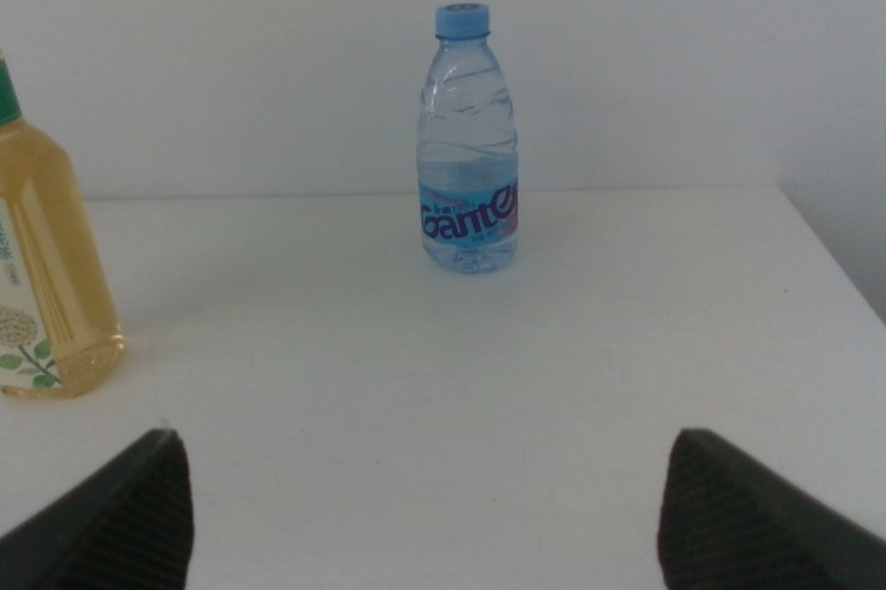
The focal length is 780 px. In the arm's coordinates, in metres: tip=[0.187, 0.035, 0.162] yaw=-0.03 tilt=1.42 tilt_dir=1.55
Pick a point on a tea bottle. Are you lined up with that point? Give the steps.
Tea bottle: pixel (7, 229)
Going straight down, the gripper lands: below the image
Offset right in the image ~ -0.188 m
Offset up in the image ~ 0.244 m
Image right, in the arm's axes = (cos(yaw), sin(yaw)) = (cos(-0.03), sin(-0.03)) = (1.000, -0.030)
Image up, in the arm's axes = (-sin(yaw), cos(yaw)) = (0.030, 1.000)
Move = offset right * image right + offset up * image up = -0.188 * (1.000, -0.030) + 0.244 * (0.030, 1.000) = (-0.181, 0.250) m
New position = tip + move = (0.187, 0.035) + (-0.181, 0.250) = (0.006, 0.285) m
Distance to move = sqrt((-0.181)**2 + 0.250**2) = 0.309 m
Lined up (within 0.02 m)? 0.309 >= 0.02, so no
